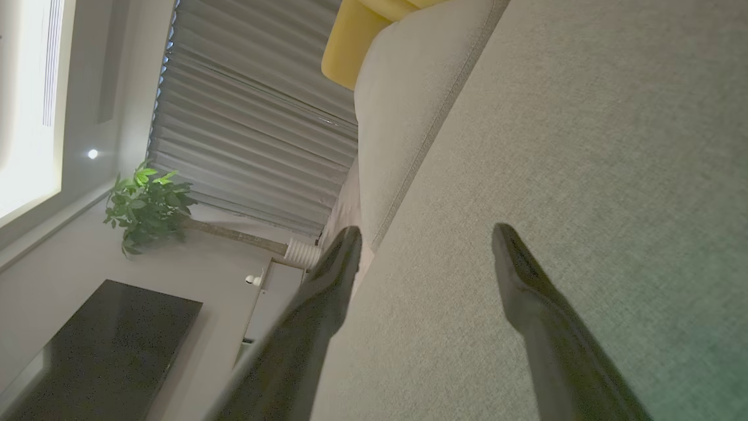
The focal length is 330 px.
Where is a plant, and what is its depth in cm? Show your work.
Location: (149, 201)
Edges: (137, 168), (158, 239)
Size in the image = sqrt((158 - 137)^2 + (239 - 168)^2) = 74 px
True size: about 68.2 cm
Distance = focal length * true size / size in the image = 330 * 68.2 / 74 = 304.1 cm
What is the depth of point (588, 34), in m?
0.196
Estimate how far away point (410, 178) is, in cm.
60.4
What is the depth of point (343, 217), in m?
3.138
